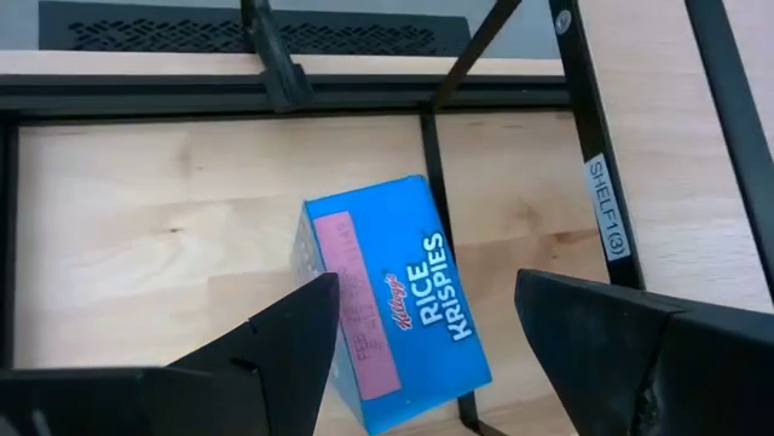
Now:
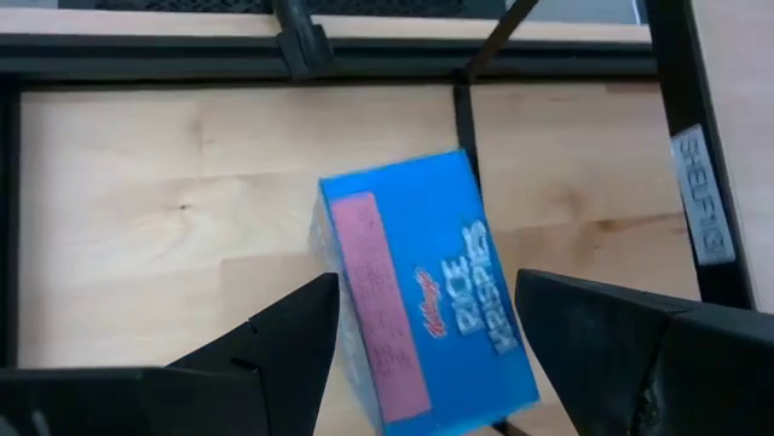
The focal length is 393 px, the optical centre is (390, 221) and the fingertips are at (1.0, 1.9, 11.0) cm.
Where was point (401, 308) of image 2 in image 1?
[374, 305]
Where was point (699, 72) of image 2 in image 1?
[598, 108]
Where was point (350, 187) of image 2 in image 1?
[330, 207]
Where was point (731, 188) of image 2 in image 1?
[626, 202]
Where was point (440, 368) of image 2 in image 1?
[407, 354]
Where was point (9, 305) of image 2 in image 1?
[3, 323]
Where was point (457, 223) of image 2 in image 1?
[419, 235]
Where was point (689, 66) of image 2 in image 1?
[591, 102]
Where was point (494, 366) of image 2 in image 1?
[451, 351]
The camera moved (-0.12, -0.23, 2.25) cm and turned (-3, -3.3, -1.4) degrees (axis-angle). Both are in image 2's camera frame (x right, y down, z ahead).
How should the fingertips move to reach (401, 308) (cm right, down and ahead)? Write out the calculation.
In image 1: (374, 305)
Lens distortion: small
Without the rotation = (374, 305) rotated by (3, 3.3, 1.4) degrees = (395, 284)
Shift in y = 284 - 308 = -24 px
Pixels from centre = 284 - 221 = 63 px
Depth = (focal length · move down - pixels from centre · move ahead) / shift = (393 · (-0.23) - 63 · 2.25) / (-24) = (-90.39 - 141.75) / (-24) = -232.14 / (-24) = 9.7 cm
Right of the camera = (x - centre x) · depth / focal length = (401 - 390) · 9.7 / 393 = 0.3 cm
Down from the camera = (y - centre y) · depth / focal length = (308 - 221) · 9.7 / 393 = 2.1 cm
From the fingertips = (right, down, depth) - fingertips = (0.3, 2.1, 9.7) - (1.0, 1.9, 11.0) = (-0.7, 0.2, -1.3) cm
If I closed now, would that point be between the fingertips? yes
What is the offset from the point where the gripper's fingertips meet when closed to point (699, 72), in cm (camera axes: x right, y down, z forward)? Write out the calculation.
In image 1: (598, 108)
Lens distortion: small
Without the rotation = (598, 108) rotated by (3, 3.3, 1.4) degrees = (635, 87)
Shift in x = 635 - 699 = -64 px
Pixels from centre = 635 - 390 = 245 px
Depth = (focal length · move right - pixels from centre · move ahead) / shift = (393 · (-0.12) - 245 · 2.25) / (-64) = (-47.16 - 551.25) / (-64) = -598.41 / (-64) = 9.4 cm
Right of the camera ≈ 7.5 cm
Down from the camera ≈ -3.6 cm
From the fingertips = (right, down, depth) - fingertips = (7.5, -3.6, 9.4) - (1.0, 1.9, 11.0) = (6.5, -5.5, -1.6) cm
If I closed now, would that point be between the fingertips? no
